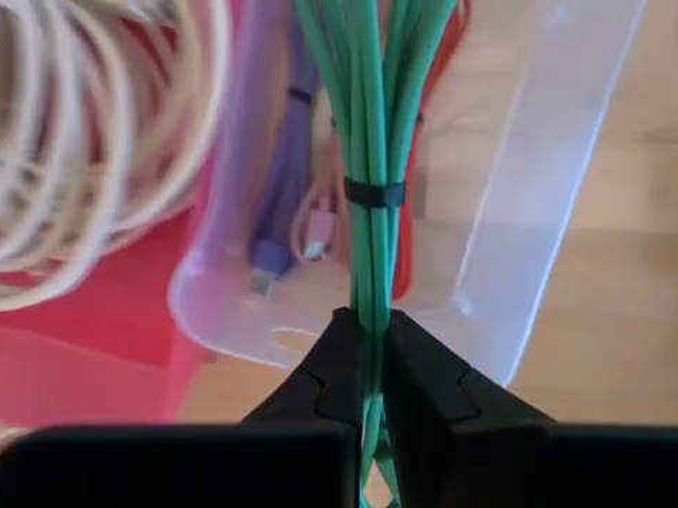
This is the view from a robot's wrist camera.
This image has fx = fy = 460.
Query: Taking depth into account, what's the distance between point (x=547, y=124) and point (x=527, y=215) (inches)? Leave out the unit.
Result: 1.8
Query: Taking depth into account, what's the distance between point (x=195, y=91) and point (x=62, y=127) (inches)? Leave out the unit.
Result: 2.0
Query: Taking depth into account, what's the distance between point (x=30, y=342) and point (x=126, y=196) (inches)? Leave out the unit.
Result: 6.8
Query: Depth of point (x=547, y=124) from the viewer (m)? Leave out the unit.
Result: 0.234
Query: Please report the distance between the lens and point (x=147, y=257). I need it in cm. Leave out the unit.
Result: 27.0
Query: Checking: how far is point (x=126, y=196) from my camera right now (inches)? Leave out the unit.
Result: 7.3
